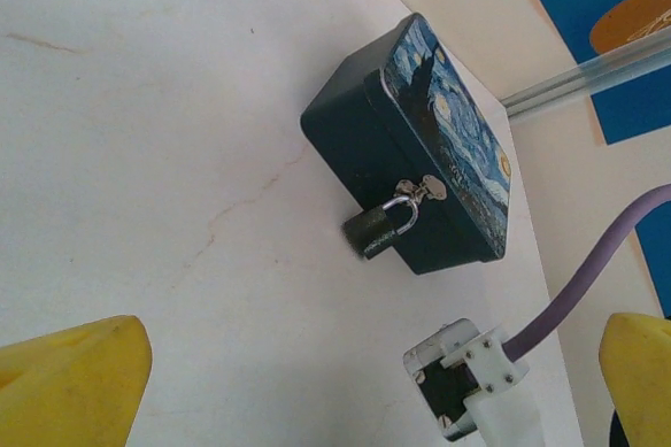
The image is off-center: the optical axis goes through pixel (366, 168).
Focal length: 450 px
> the fingertips are the origin. camera axes are x right, y down, z forward. where is the small dark padlock, in metres?
0.006, 0.007, 0.220
